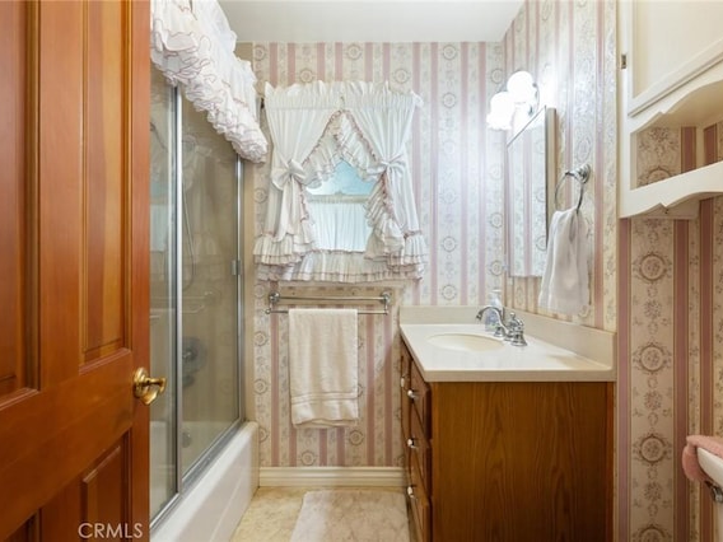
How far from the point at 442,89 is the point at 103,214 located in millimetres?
1888

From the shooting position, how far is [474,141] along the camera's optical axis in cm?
207

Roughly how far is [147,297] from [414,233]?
138 cm

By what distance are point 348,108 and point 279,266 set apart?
2.98 feet

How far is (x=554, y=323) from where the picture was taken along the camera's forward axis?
1451 mm

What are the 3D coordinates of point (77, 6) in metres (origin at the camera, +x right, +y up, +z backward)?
(-0.45, 0.41, -0.59)

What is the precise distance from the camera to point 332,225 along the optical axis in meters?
2.04

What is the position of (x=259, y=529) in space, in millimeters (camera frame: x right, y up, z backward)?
(-458, -1163, -1691)

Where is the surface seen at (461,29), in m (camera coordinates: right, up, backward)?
(0.52, 1.25, -1.96)

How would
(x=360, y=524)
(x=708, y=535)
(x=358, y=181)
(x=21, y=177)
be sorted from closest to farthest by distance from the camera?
(x=21, y=177) → (x=708, y=535) → (x=360, y=524) → (x=358, y=181)

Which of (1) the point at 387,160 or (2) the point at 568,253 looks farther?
(1) the point at 387,160

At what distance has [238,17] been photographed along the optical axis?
188 centimetres

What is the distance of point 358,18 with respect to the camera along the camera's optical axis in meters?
1.88

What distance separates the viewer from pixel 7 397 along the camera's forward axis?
1.55 feet

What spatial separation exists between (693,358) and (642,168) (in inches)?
21.3

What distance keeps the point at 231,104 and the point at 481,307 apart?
5.09ft

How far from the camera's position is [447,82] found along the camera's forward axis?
6.77 feet

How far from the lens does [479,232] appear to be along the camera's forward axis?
2.06 m

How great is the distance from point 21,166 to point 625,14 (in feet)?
4.64

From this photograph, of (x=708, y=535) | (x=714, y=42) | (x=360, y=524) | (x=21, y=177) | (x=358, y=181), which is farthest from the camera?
(x=358, y=181)

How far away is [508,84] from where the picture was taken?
1736 mm

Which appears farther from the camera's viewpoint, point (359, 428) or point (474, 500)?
point (359, 428)

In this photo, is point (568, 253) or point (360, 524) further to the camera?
point (360, 524)
